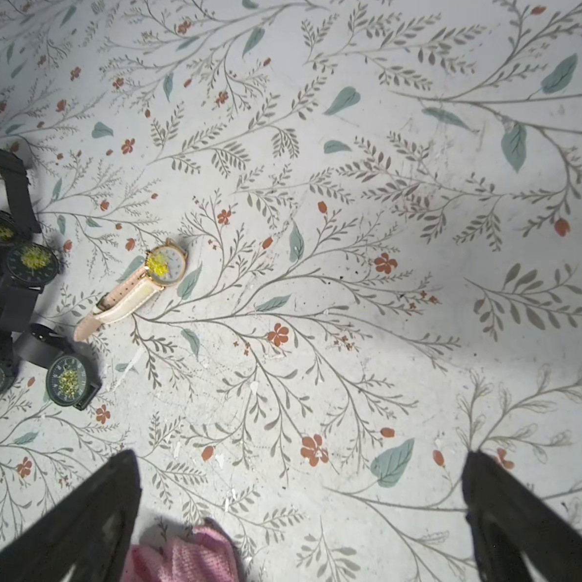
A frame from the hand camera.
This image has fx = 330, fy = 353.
- Along the tool's pointing axis, how far past the tip is the pink-strapped watch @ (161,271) in inches?
- 7.0 inches
- How far laterally do the gripper fingers have to travel to be aligned with the pink-strapped watch in inches?
- 4.6 inches to the left
